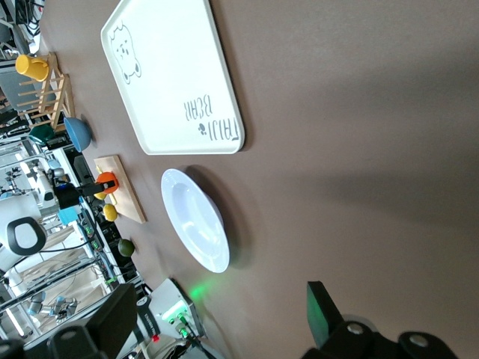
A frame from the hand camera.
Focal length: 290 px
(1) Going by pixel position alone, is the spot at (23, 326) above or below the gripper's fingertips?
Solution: below
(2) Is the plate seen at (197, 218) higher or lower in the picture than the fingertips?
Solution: higher
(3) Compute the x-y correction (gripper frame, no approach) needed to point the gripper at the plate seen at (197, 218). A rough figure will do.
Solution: left by 76 mm, down by 67 mm
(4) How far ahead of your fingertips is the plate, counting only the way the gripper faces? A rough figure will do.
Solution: 429 mm
